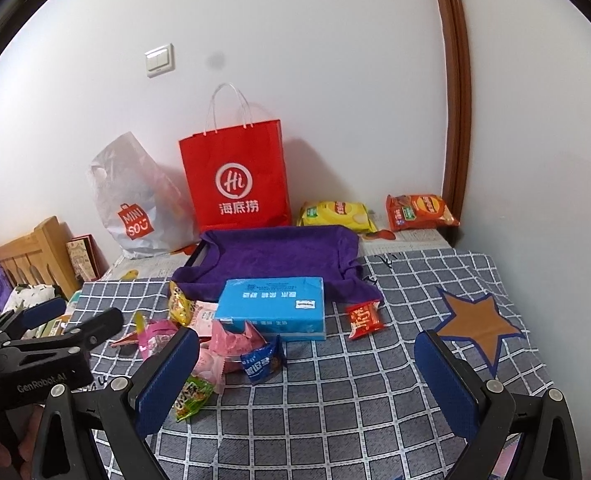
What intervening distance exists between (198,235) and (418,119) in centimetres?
67.2

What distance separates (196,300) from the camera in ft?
1.402

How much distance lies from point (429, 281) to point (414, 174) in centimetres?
36.7

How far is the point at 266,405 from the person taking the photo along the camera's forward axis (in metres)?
0.258

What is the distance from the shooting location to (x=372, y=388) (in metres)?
0.266

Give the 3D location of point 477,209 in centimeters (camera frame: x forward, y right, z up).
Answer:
(55.9, 48.7, 9.1)

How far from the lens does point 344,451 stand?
8.04 inches

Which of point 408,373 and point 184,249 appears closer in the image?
point 408,373

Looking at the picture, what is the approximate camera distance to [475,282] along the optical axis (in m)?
0.407

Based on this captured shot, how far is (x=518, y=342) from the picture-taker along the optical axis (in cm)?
26.3

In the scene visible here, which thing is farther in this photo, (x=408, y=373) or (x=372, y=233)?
(x=372, y=233)

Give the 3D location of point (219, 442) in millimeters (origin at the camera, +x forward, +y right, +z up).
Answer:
(219, -94, -234)

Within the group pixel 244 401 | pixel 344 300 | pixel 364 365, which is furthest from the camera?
pixel 344 300

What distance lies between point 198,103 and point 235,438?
0.713 metres

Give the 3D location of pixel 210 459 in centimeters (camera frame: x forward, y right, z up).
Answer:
(19.8, -10.2, -24.8)

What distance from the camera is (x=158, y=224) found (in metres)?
0.557

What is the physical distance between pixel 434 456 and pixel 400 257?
386 millimetres

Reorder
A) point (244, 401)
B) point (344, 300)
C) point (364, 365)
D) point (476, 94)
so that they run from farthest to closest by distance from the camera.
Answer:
point (476, 94) > point (344, 300) > point (364, 365) > point (244, 401)

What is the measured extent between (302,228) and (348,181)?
0.209 m

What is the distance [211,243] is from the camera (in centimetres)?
58.1

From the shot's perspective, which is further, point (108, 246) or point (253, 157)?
point (108, 246)

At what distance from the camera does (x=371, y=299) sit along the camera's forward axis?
1.313 ft

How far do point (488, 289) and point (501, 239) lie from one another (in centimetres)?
17.3
